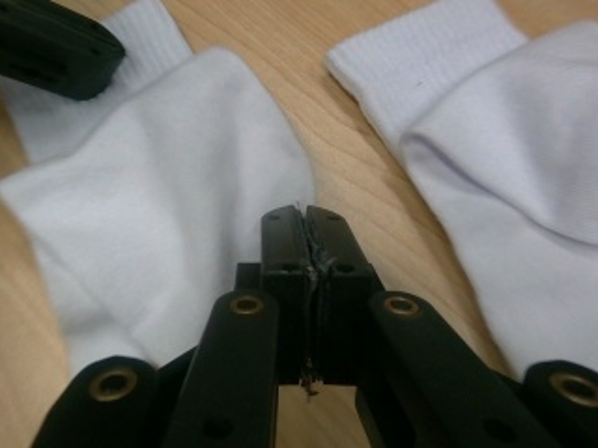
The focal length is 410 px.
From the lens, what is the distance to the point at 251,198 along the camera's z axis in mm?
108

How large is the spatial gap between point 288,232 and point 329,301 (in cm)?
2.0

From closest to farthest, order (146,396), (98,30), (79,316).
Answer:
1. (146,396)
2. (79,316)
3. (98,30)

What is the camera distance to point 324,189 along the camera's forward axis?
13.7cm

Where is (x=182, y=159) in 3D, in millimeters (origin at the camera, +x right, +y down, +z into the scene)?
(-31, -17, 106)

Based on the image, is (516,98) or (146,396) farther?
(516,98)

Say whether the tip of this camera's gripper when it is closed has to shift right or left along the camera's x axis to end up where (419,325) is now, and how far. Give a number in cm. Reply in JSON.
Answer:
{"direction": "right", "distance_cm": 2.2}

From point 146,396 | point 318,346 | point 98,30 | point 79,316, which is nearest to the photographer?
point 146,396

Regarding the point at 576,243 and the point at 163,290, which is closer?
the point at 163,290

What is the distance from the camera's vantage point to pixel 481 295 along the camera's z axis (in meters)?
0.12

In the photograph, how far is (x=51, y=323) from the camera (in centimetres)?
11.6

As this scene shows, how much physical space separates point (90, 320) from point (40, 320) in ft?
0.09

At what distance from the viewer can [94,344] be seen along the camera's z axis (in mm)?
107

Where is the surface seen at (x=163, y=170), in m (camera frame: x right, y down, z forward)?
(-0.037, -0.014, 0.107)

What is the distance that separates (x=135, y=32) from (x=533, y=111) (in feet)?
0.47

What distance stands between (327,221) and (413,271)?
45mm

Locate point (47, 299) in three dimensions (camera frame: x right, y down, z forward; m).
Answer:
(-0.078, 0.024, 0.119)

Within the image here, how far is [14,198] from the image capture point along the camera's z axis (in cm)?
11.2

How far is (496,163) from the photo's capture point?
128 mm

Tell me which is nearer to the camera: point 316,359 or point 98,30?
point 316,359

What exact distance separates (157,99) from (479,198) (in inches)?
3.92

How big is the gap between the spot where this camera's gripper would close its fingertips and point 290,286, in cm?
3.7

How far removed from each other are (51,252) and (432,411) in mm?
109

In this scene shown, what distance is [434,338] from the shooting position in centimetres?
6.5

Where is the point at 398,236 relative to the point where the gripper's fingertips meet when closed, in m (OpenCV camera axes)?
(0.034, -0.003, 0.019)

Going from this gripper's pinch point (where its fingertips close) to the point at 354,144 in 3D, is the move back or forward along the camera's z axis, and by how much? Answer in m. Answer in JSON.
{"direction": "forward", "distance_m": 0.031}

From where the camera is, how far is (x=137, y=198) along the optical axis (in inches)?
4.58
